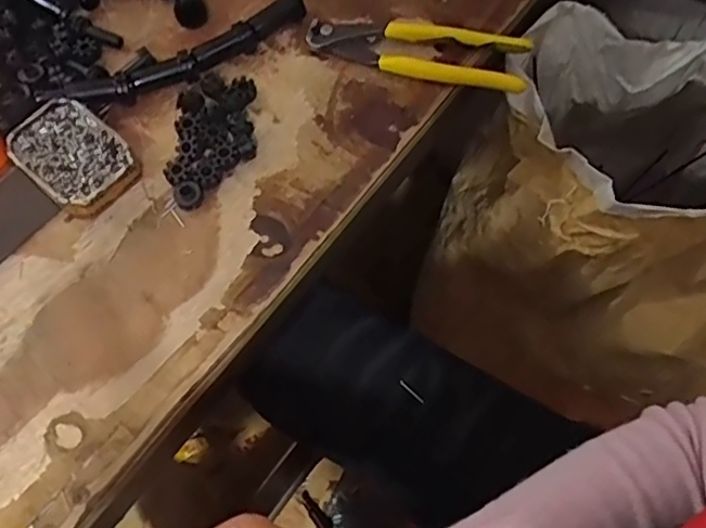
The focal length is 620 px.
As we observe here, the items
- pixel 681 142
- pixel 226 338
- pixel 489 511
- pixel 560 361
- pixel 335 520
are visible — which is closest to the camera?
pixel 489 511

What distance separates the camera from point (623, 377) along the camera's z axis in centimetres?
59.2

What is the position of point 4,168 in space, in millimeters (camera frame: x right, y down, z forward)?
(-240, -66, 426)

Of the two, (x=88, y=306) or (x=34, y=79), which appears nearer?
(x=88, y=306)

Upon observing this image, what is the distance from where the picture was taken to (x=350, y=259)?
1.110m

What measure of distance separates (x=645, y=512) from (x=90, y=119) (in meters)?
0.426

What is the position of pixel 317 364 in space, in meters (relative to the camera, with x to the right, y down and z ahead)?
(-0.025, 0.071, 0.439)

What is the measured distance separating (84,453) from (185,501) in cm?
72.5

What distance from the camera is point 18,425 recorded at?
0.367m

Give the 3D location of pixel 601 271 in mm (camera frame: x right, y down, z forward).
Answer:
(201, 6, 502)

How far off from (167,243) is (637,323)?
39.3cm

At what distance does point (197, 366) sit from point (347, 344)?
0.104 m

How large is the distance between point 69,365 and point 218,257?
0.113 metres

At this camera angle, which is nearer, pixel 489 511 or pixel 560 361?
pixel 489 511

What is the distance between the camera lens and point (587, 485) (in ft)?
1.113

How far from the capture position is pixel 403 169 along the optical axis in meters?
0.960

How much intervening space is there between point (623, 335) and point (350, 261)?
2.028ft

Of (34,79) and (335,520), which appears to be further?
(335,520)

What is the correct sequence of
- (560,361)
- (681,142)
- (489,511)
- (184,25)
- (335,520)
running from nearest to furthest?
(489,511)
(184,25)
(560,361)
(681,142)
(335,520)

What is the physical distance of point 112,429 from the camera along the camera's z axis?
0.363 metres

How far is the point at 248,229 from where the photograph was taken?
416 millimetres

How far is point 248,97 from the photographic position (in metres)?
0.447

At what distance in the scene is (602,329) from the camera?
56.2cm
